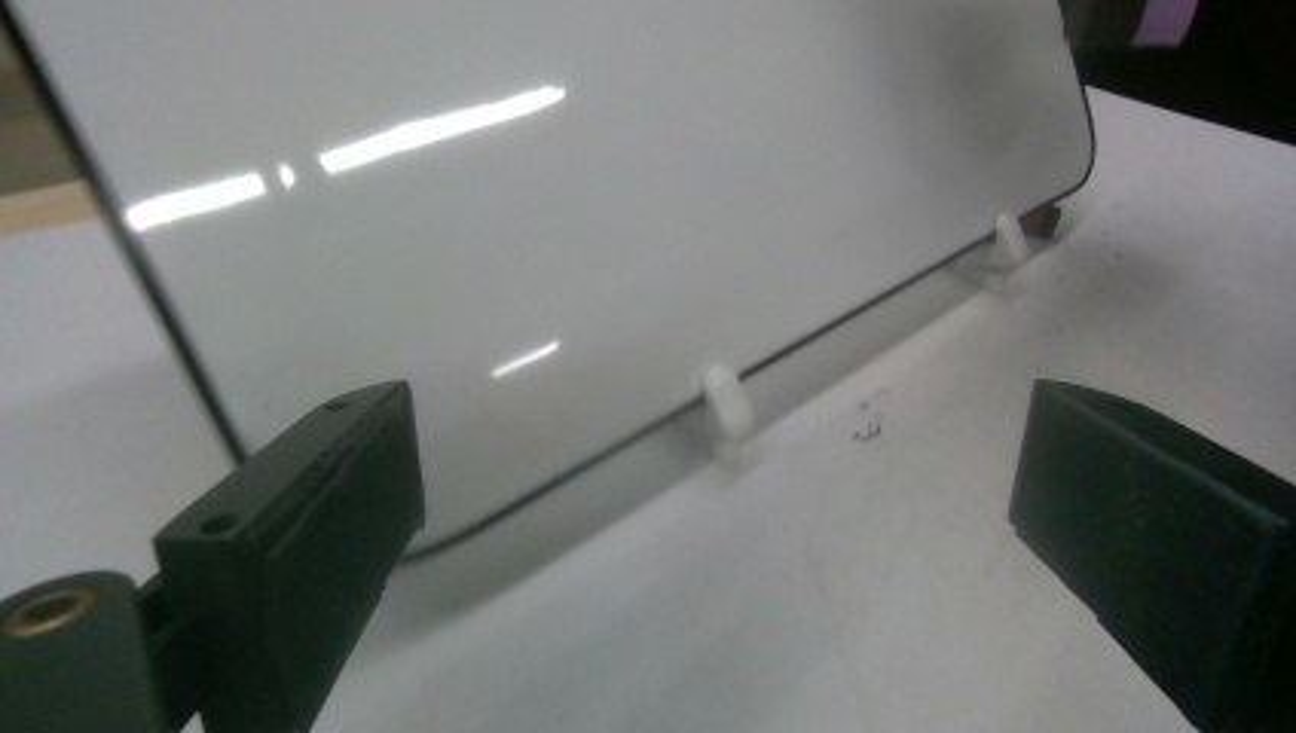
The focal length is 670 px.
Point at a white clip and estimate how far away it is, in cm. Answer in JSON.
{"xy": [732, 413], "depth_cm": 20.9}
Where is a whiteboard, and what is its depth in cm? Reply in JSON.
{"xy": [533, 206], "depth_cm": 18.3}
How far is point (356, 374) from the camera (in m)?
0.160
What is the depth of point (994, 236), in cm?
28.8
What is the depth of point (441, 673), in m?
0.172
